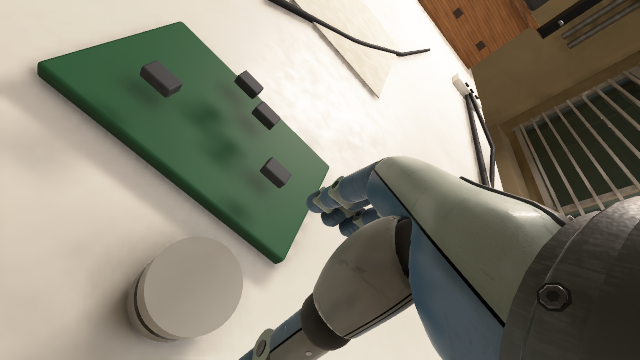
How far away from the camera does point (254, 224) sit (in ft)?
0.978

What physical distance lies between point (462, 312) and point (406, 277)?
0.020m

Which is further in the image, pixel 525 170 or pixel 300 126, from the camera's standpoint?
pixel 525 170

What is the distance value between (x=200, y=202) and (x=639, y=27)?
527.3cm

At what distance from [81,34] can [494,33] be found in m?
2.505

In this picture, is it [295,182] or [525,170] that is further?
[525,170]

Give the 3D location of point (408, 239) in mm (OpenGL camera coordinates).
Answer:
(23, -16, -73)

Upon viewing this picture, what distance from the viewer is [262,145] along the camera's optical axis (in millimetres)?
357

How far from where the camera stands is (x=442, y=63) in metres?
1.594

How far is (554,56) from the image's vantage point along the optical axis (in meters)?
3.731

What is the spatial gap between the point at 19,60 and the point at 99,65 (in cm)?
5.5

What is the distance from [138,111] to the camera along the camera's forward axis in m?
0.269

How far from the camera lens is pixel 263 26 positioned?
517 mm

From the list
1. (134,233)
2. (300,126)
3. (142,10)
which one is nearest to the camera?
(134,233)

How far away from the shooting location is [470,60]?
86.61 inches

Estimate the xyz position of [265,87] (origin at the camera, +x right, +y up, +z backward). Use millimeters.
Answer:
(-86, 146, -442)

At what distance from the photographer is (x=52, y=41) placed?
0.862ft

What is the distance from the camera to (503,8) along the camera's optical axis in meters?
1.948

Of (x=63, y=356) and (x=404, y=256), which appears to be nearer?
(x=404, y=256)

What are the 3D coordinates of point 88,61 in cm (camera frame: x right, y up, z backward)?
(-21.4, 10.9, -25.8)

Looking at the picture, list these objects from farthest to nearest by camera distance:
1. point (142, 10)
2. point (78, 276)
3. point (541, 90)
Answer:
point (541, 90) > point (142, 10) > point (78, 276)

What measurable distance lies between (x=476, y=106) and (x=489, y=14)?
105.9cm

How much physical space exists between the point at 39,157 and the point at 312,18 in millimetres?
590
